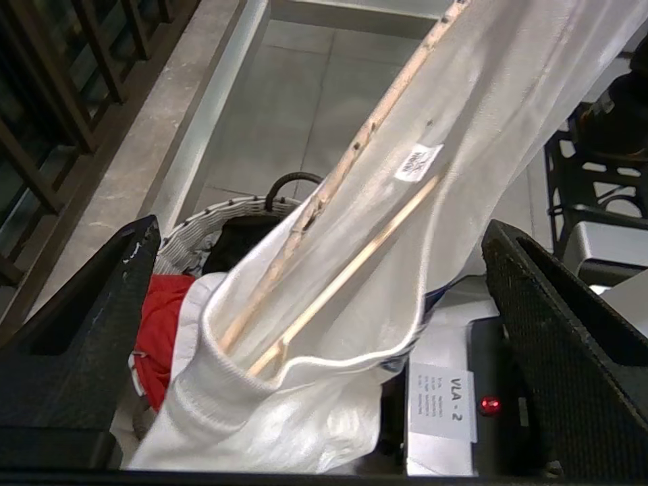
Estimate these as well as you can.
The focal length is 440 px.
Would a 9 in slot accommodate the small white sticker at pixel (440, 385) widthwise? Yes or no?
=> Yes
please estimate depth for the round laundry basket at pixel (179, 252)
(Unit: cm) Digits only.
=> 69.6
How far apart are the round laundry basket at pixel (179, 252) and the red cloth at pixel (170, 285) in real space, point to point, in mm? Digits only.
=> 90
